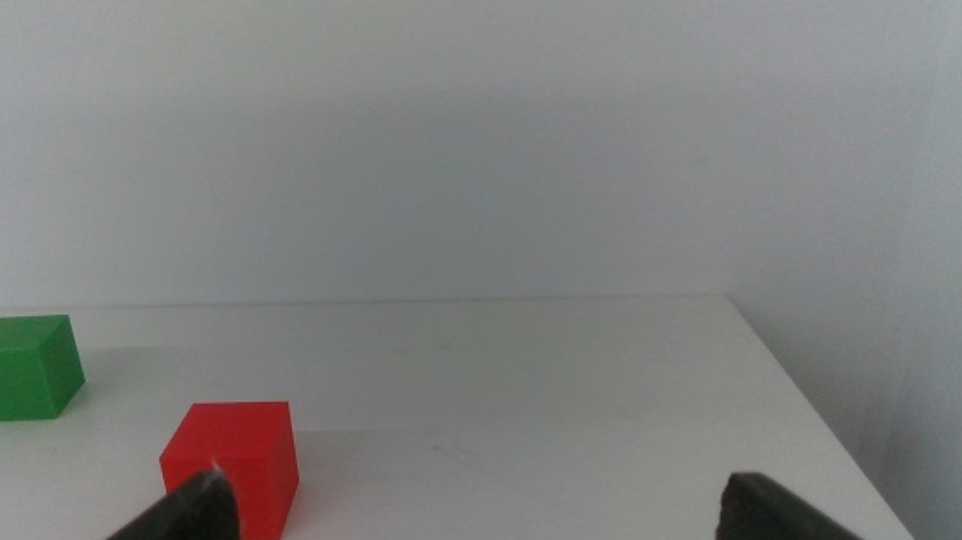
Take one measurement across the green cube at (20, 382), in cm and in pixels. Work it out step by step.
Actual size ≈ 7.0 cm
Opposite edges: (17, 316), (22, 419)
Apparent size = √((22 − 17)² + (419 − 316)²) = 103 px
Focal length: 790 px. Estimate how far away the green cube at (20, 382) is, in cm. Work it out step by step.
Depth = focal length × actual size / apparent size = 790 × 7.0 / 103 = 53.7 cm
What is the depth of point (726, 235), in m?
0.65
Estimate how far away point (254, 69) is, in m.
0.60
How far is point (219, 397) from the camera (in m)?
0.52
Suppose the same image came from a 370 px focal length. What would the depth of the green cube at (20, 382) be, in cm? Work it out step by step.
Depth = focal length × actual size / apparent size = 370 × 7.0 / 103 = 25.1 cm
